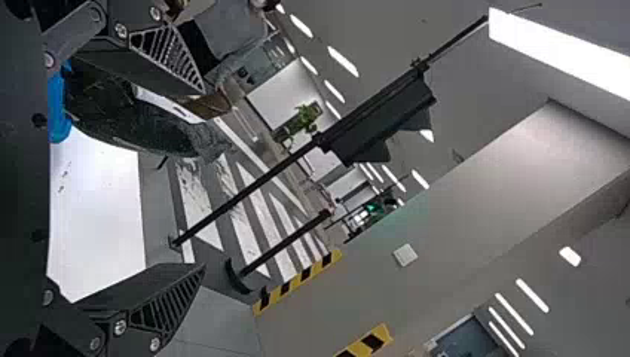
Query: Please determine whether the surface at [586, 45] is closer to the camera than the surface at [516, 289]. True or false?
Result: True
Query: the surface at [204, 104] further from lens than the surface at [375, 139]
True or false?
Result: True
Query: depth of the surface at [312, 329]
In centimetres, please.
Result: About 215 centimeters
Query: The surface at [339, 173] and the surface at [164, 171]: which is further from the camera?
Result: The surface at [339, 173]
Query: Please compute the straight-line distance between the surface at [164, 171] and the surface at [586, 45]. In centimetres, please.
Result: About 294 centimeters
